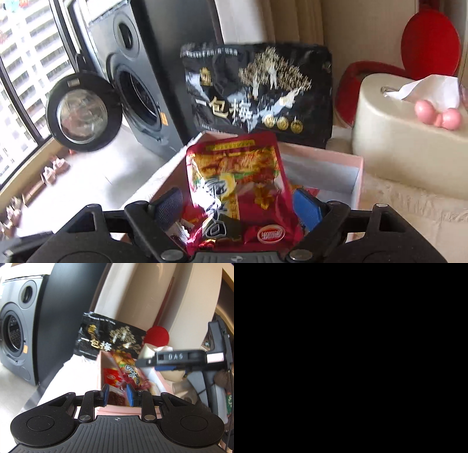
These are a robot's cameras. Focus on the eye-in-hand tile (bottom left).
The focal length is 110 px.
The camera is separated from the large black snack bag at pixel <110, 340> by 383 mm.
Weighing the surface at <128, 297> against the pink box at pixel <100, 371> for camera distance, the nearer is the pink box at pixel <100, 371>.
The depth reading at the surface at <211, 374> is 132 mm.
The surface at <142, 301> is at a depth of 709 mm.
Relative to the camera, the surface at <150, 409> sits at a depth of 71 mm.
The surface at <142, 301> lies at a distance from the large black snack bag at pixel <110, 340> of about 527 mm.
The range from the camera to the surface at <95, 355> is 385 mm.
